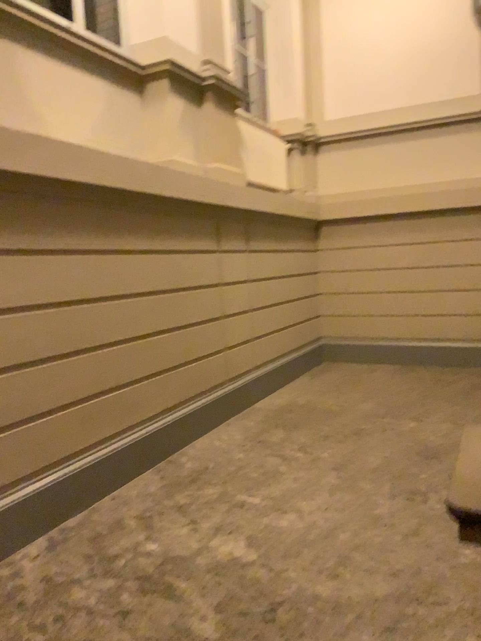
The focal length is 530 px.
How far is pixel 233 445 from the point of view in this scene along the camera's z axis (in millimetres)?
4191

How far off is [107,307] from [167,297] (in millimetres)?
736

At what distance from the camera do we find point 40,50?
11.5 feet

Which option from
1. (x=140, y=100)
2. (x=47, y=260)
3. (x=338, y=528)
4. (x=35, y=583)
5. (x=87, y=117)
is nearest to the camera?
(x=35, y=583)

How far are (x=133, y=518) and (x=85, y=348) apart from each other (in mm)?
1060

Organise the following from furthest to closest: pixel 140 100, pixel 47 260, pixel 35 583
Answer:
pixel 140 100, pixel 47 260, pixel 35 583

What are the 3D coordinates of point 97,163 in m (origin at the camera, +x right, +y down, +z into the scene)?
(-0.89, -0.95, 3.34)

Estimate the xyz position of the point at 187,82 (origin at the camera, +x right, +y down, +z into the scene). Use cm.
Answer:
(-45, -200, 462)

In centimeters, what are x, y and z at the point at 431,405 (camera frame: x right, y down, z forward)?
(173, 83, 481)

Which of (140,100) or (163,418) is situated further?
(140,100)

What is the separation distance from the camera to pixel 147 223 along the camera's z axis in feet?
12.9

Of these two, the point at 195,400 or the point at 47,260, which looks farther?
the point at 195,400

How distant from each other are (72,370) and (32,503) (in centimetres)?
78

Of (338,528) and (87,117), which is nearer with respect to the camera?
(338,528)

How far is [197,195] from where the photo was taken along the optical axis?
440cm

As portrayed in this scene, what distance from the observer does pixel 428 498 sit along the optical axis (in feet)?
10.1

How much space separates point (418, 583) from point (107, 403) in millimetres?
2144

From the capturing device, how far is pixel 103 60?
13.1 ft

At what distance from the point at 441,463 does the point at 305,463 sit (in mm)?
901

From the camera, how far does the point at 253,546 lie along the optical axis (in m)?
2.68

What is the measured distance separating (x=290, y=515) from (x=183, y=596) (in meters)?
0.87

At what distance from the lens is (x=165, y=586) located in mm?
2375

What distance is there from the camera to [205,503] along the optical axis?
321 cm
